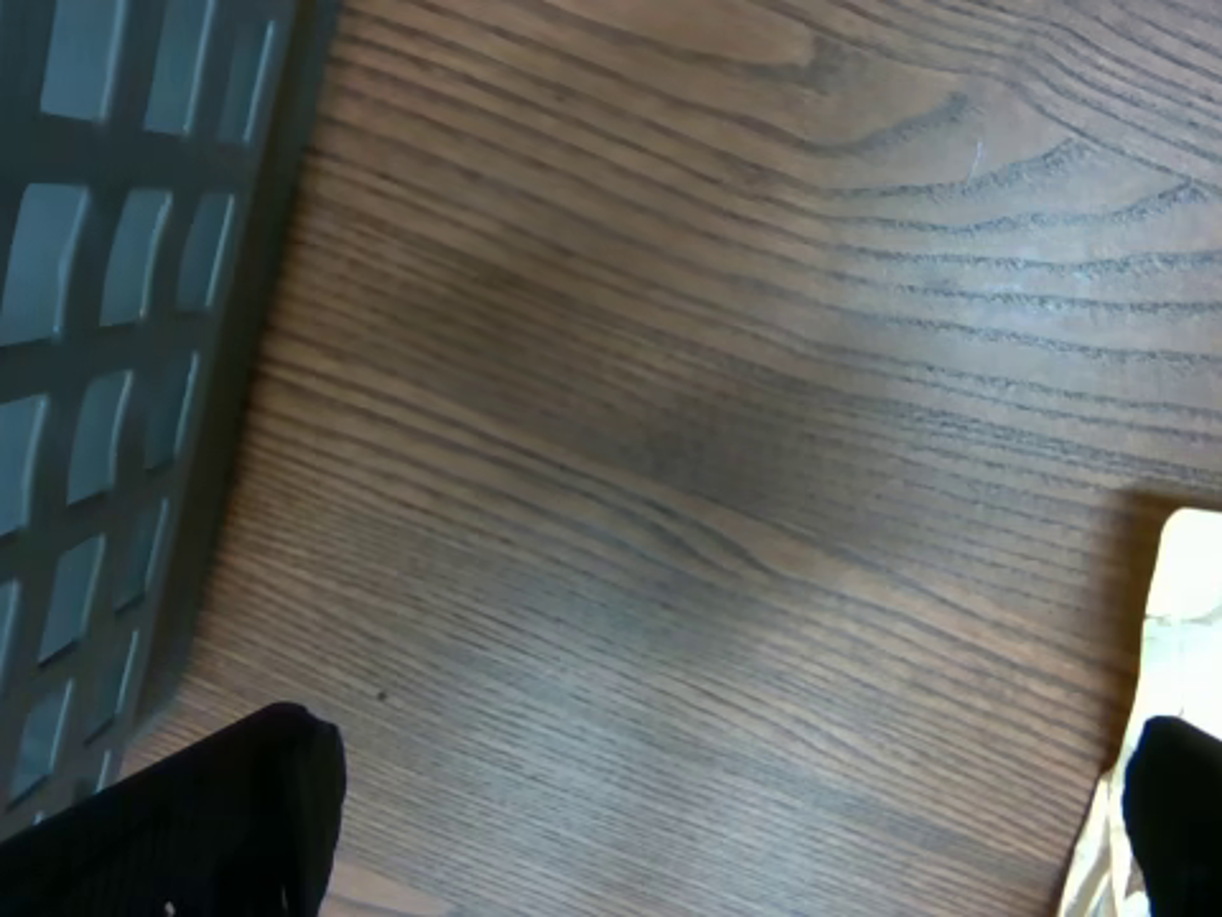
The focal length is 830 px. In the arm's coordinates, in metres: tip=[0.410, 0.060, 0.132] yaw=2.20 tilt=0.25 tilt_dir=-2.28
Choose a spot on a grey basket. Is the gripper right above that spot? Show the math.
Grey basket: at (108, 113)
Going straight down, the gripper lands at: (752, 478)
Offset right in the picture ≈ -0.103 m
Offset up in the picture ≈ 0.078 m
Picture right, in the arm's axes = (cos(yaw), sin(yaw)) = (cos(2.20), sin(2.20)) = (-0.589, 0.808)
Picture up, in the arm's axes = (-sin(yaw), cos(yaw)) = (-0.808, -0.589)
Move = offset right × picture right + offset up × picture up = -0.103 × (-0.589, 0.808) + 0.078 × (-0.808, -0.589) = (-0.002, -0.129) m
New position = tip + move = (0.410, 0.060) + (-0.002, -0.129) = (0.408, -0.069) m
Length of the move = √((-0.002)² + (-0.129)²) = 0.129 m
Lined up (within 0.02 m)? 0.129 ≥ 0.02, so no
